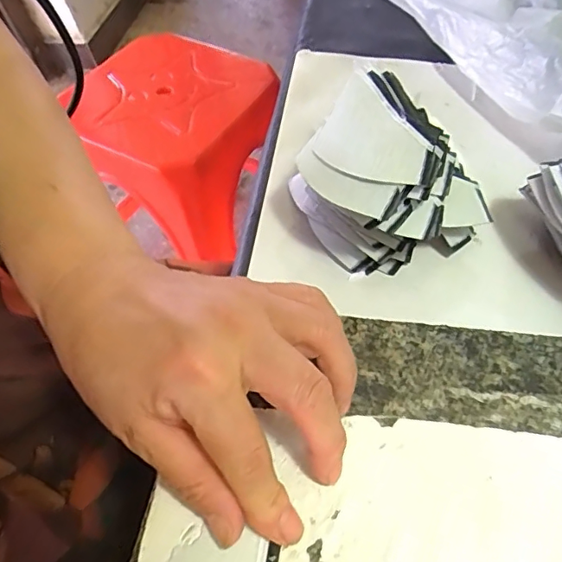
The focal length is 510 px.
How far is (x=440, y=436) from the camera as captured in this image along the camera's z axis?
0.25m

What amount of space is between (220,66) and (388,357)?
780mm

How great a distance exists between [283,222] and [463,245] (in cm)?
12.7

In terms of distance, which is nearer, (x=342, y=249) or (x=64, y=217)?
(x=64, y=217)

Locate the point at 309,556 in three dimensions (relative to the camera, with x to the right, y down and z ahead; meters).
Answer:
(0.014, 0.116, 0.228)

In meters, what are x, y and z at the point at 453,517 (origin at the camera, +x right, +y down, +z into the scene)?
(0.078, 0.104, 0.228)

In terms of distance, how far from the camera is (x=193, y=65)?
92.5cm

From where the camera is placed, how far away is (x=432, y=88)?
17.44 inches

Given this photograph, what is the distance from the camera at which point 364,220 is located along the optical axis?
293 mm

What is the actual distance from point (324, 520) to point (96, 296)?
0.458 feet

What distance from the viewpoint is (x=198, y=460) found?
0.743ft

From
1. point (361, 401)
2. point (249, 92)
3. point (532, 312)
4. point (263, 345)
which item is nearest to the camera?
point (263, 345)

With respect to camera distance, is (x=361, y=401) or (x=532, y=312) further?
(x=532, y=312)

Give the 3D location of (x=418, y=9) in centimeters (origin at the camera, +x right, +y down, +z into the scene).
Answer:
(13.2, -26.0, 46.0)

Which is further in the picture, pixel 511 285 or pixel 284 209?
pixel 284 209

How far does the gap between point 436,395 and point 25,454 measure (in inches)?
9.98

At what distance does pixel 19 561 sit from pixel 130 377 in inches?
7.07

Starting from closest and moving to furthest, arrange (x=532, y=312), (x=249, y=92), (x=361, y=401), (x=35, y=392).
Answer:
(x=361, y=401)
(x=532, y=312)
(x=35, y=392)
(x=249, y=92)

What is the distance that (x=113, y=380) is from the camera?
0.22 meters

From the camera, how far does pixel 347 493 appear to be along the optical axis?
0.24 m

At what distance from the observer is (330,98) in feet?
1.46

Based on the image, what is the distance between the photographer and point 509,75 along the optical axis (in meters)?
0.37

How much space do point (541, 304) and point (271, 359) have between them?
199 millimetres
